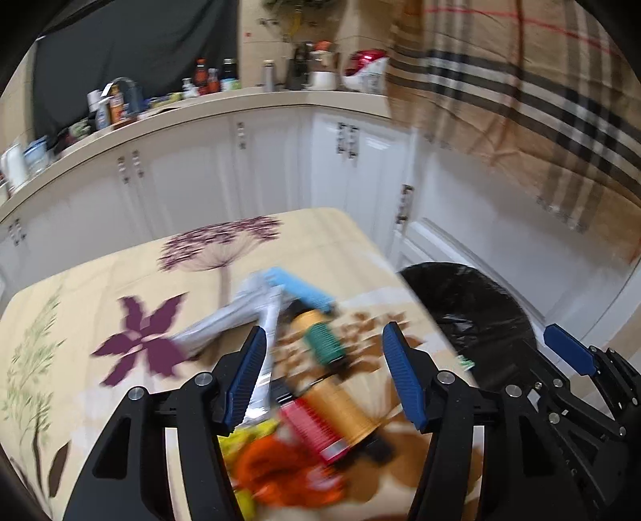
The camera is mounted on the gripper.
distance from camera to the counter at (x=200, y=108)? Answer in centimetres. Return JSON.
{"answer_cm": 68.3}

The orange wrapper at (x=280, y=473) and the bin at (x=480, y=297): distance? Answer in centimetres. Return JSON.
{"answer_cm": 42.0}

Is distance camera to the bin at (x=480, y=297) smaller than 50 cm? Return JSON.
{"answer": true}

